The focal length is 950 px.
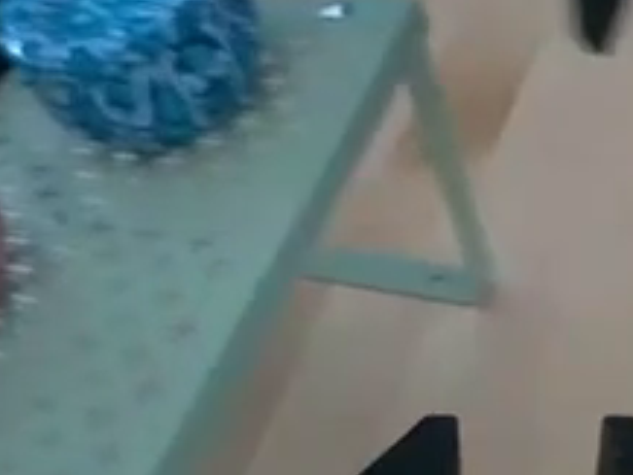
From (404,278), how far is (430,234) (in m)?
0.024

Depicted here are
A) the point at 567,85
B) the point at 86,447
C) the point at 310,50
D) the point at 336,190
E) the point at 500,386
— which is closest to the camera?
the point at 86,447

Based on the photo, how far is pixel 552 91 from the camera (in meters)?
0.431

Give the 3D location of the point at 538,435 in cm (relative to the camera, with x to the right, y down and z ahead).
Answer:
(7.8, 7.0, 32.2)

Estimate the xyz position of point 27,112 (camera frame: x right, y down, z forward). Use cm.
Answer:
(-8.4, -3.7, 29.5)

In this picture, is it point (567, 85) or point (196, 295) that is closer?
point (196, 295)

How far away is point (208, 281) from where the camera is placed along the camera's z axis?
227mm

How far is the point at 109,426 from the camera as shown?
20.9cm

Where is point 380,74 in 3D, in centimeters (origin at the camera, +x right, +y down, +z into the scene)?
(1.8, -4.4, 25.9)

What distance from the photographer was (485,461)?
1.056ft

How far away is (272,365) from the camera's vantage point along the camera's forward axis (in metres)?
0.382

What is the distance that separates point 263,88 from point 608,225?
0.171m

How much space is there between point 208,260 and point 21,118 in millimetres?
97

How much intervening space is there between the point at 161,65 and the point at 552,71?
248mm

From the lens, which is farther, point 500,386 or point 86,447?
point 500,386

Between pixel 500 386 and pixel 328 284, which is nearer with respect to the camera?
pixel 500 386

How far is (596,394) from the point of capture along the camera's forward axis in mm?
324

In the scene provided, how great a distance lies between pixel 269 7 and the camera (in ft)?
0.955

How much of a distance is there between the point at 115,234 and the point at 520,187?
0.206 m

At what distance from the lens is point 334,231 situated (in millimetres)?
417

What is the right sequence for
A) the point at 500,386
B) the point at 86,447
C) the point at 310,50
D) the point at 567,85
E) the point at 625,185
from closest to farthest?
the point at 86,447 < the point at 310,50 < the point at 500,386 < the point at 625,185 < the point at 567,85

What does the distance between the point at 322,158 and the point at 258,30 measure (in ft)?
0.197

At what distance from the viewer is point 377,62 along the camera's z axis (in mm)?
259
